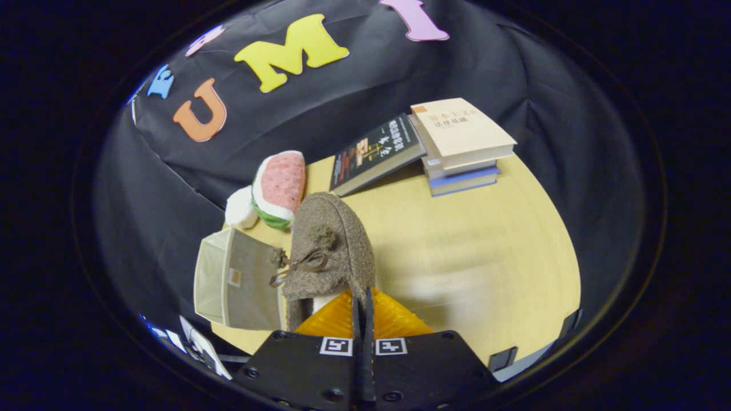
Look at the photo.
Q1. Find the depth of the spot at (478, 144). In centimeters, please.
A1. 29.5 cm

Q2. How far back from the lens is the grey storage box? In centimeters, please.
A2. 29.3 cm

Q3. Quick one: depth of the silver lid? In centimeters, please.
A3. There isn't a silver lid in this view.

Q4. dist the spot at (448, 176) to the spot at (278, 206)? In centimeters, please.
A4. 41.7 cm

